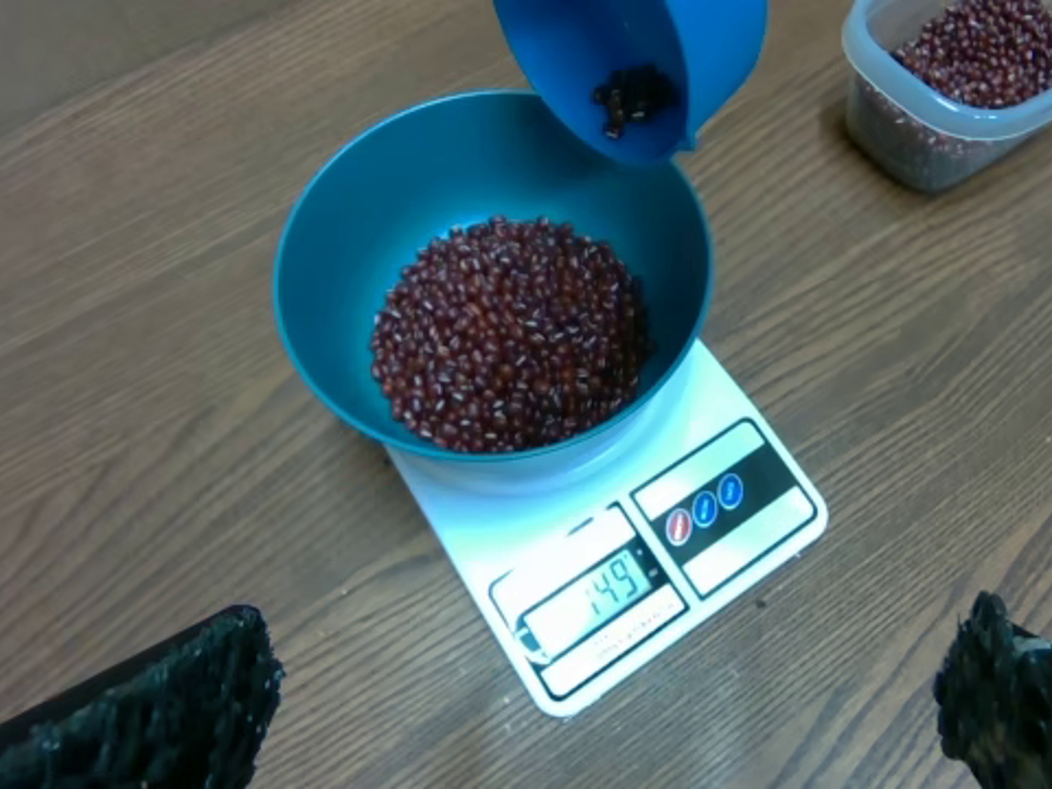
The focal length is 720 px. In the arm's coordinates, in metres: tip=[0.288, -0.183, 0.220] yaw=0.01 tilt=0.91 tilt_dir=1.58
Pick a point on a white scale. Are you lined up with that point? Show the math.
White scale: pixel (608, 549)
Where the gripper would land if it went straight down: (612, 712)
Offset right in the image: about -0.003 m
Offset up in the image: about 0.064 m
Image right, in the arm's axes = (cos(yaw), sin(yaw)) = (cos(0.01), sin(0.01)) = (1.000, 0.010)
Image up, in the arm's axes = (-sin(yaw), cos(yaw)) = (-0.010, 1.000)
Move = offset right * image right + offset up * image up = -0.003 * (1.000, 0.010) + 0.064 * (-0.010, 1.000) = (-0.004, 0.064) m
New position = tip + move = (0.288, -0.183) + (-0.004, 0.064) = (0.284, -0.119) m
Length of the move = sqrt((-0.004)^2 + 0.064^2) = 0.064 m
Lined up (within 0.02 m)? 0.064 >= 0.02, so no
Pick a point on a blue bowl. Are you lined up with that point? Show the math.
Blue bowl: pixel (472, 161)
Where the gripper would land if it went straight down: (612, 712)
Offset right in the image: about -0.069 m
Offset up in the image: about 0.227 m
Image right, in the arm's axes = (cos(yaw), sin(yaw)) = (cos(0.01), sin(0.01)) = (1.000, 0.010)
Image up, in the arm's axes = (-sin(yaw), cos(yaw)) = (-0.010, 1.000)
Move = offset right * image right + offset up * image up = -0.069 * (1.000, 0.010) + 0.227 * (-0.010, 1.000) = (-0.071, 0.226) m
New position = tip + move = (0.288, -0.183) + (-0.071, 0.226) = (0.217, 0.043) m
Length of the move = sqrt((-0.071)^2 + 0.226^2) = 0.237 m
Lined up (within 0.02 m)? 0.237 >= 0.02, so no
